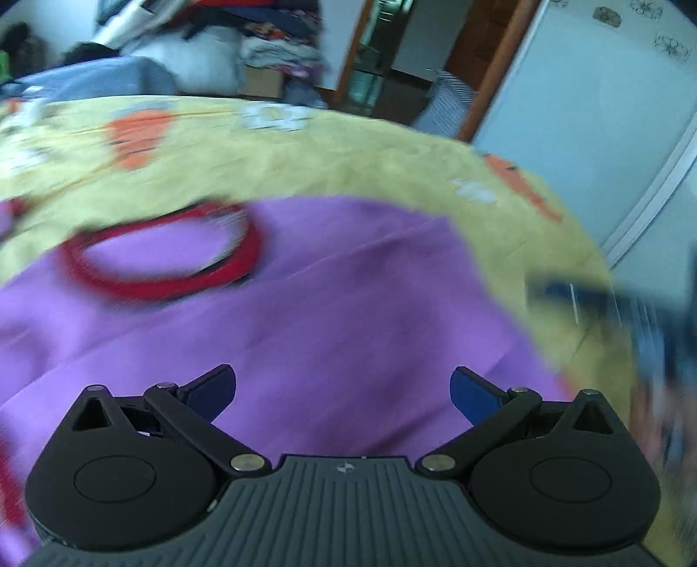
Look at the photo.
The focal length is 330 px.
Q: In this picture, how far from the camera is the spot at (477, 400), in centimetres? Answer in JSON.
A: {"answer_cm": 11.0}
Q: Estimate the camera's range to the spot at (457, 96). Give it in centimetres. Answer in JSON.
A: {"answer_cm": 131.1}
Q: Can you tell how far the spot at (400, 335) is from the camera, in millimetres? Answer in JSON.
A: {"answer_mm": 213}
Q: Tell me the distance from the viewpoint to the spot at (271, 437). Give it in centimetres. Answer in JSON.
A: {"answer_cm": 15.3}
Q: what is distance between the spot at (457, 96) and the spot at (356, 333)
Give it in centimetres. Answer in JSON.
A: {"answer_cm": 157.7}
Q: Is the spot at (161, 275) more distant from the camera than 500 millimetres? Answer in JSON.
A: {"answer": false}
